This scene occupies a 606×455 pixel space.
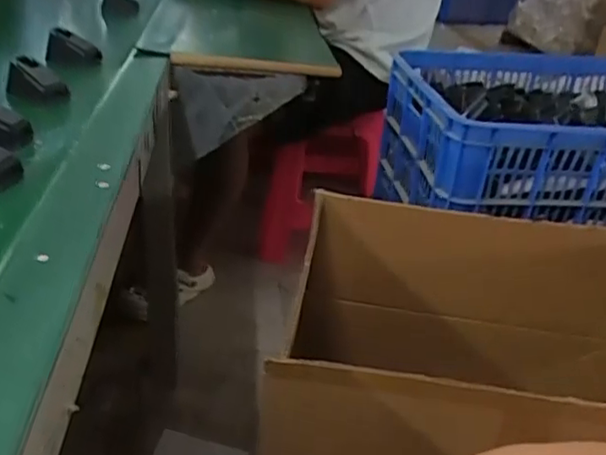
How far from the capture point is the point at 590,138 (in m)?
0.797

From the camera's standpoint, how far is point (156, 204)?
100.0 cm

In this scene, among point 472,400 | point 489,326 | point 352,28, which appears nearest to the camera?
point 472,400

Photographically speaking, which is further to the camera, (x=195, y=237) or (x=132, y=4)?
(x=195, y=237)

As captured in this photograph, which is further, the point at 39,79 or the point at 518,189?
the point at 518,189

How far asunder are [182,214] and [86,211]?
4.447ft

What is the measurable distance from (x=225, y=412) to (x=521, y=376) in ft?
1.928

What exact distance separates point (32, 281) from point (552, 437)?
1.517 ft

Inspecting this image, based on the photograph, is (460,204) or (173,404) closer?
(460,204)

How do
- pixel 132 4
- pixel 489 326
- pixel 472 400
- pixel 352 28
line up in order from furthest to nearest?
1. pixel 352 28
2. pixel 132 4
3. pixel 489 326
4. pixel 472 400

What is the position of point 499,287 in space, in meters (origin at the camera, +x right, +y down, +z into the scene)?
(0.285, 0.088, 0.882)

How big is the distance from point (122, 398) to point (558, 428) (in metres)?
0.832

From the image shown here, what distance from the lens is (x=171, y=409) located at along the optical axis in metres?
1.161

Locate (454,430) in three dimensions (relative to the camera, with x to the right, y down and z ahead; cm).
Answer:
(14.0, 18.8, 56.0)

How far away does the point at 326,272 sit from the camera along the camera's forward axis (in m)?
0.913

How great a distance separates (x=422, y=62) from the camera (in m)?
1.119

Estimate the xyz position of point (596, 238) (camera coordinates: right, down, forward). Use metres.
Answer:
(0.398, 0.014, 0.832)

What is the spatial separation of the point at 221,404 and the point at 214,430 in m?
0.063

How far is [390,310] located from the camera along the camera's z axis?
921mm

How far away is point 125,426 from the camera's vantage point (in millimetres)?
1091

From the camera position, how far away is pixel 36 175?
49.1 cm

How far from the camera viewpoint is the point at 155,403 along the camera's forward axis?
1157 mm

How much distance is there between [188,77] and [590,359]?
0.711 meters
